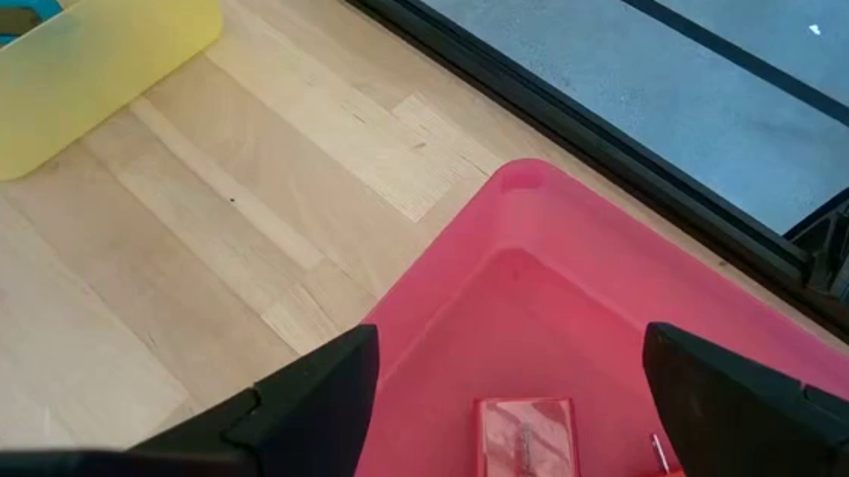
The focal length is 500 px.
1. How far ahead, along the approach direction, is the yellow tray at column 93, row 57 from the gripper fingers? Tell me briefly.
Estimated 0.198 m.
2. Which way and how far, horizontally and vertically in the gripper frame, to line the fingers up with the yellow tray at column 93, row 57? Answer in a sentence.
You'd move 0.220 m to the left and 0.067 m up.
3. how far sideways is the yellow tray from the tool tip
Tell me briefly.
Should be 0.220 m to the left.
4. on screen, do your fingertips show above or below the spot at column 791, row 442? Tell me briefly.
In the photo, the fingertips are above the spot at column 791, row 442.
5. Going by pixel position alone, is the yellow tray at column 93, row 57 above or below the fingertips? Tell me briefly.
In the image, the yellow tray at column 93, row 57 is above the fingertips.
